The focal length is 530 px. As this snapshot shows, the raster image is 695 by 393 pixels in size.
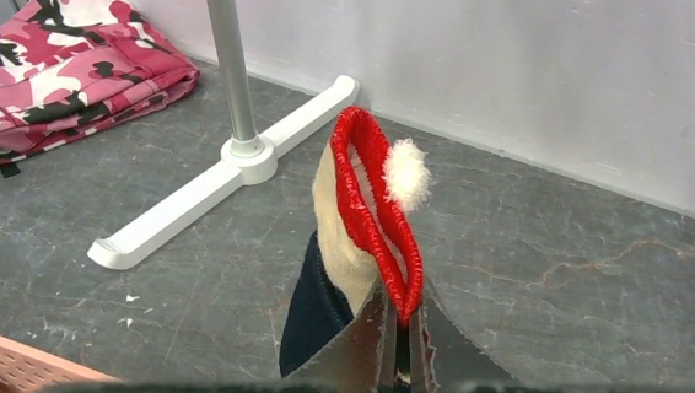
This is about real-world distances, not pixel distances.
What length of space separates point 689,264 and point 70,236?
0.610 m

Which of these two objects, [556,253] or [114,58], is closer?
[556,253]

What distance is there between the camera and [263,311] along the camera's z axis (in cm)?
47.1

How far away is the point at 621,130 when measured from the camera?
56.0cm

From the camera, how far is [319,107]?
2.170ft

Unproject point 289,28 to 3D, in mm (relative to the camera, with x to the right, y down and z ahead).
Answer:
(-72, -216, 712)

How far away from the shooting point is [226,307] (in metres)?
0.474

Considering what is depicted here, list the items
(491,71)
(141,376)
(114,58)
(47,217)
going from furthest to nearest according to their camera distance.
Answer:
1. (114,58)
2. (491,71)
3. (47,217)
4. (141,376)

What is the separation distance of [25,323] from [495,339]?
1.302 feet

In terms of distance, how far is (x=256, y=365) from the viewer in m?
0.433

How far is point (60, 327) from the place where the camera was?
46.6cm

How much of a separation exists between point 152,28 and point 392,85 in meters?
0.363

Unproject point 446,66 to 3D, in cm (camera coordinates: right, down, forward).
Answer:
(11.8, -15.3, 62.6)

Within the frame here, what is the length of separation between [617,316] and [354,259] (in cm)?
40.4

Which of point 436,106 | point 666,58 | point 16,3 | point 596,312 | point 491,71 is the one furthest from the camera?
point 16,3

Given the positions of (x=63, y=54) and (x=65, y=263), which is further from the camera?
(x=63, y=54)

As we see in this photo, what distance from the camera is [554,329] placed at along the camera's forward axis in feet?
1.462

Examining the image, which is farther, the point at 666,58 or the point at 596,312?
the point at 666,58

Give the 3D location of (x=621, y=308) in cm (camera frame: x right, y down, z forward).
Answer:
(25.4, 10.4, 45.9)

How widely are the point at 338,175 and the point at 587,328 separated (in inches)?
15.41

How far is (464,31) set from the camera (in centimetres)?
58.9

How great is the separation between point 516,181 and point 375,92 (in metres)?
0.223

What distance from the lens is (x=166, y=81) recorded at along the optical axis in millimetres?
685
